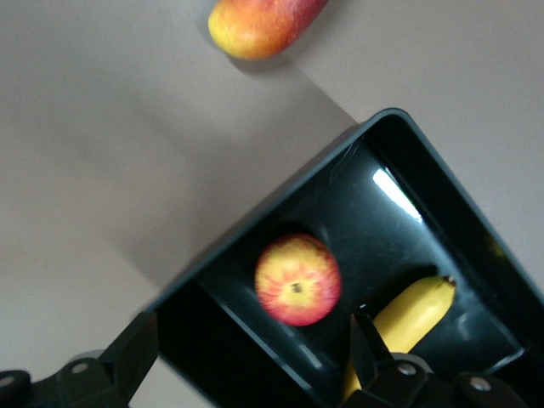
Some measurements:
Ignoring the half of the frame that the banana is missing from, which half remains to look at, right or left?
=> Right
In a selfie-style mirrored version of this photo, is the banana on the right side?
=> No
